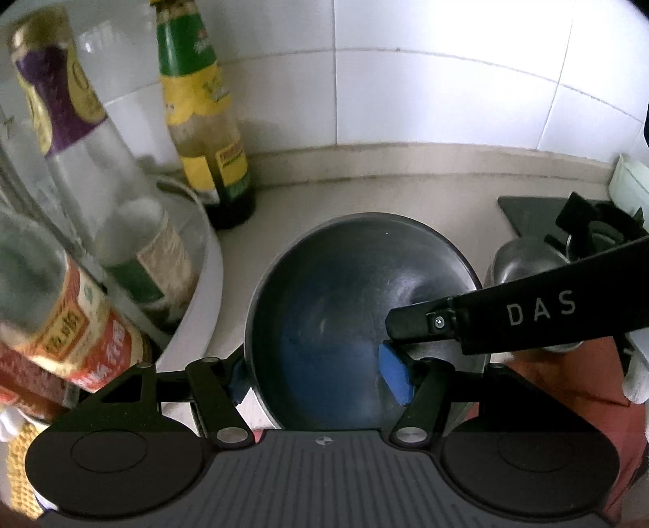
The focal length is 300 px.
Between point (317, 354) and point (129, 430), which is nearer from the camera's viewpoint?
point (129, 430)

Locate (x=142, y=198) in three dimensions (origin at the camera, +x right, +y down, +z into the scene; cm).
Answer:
(-10.6, -4.4, 15.3)

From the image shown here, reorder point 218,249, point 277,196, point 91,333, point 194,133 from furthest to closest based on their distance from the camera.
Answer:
point 277,196
point 218,249
point 194,133
point 91,333

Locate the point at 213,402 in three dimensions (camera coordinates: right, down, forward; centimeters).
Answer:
(-3.0, 3.5, 7.4)

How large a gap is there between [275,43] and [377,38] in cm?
10.5

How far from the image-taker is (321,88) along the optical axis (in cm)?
28.7

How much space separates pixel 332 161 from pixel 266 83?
4.96 inches

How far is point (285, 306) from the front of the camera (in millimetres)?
137

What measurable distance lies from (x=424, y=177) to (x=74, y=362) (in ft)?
1.352

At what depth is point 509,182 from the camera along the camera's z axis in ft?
1.222

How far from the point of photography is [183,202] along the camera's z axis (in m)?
0.272

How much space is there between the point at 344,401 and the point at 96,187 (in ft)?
0.555

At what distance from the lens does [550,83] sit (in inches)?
10.56

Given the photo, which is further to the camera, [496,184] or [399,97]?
[496,184]

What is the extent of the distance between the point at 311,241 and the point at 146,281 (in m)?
0.116

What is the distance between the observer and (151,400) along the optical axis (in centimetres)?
7.0

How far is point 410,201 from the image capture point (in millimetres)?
347

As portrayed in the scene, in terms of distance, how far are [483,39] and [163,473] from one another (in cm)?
42.2

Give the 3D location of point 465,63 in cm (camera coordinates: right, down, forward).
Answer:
(16.7, -24.6, 26.2)

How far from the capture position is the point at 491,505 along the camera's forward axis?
0.035 m

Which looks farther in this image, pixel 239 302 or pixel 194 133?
pixel 239 302

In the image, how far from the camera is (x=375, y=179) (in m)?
0.374

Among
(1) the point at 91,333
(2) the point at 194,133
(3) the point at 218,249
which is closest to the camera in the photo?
(1) the point at 91,333
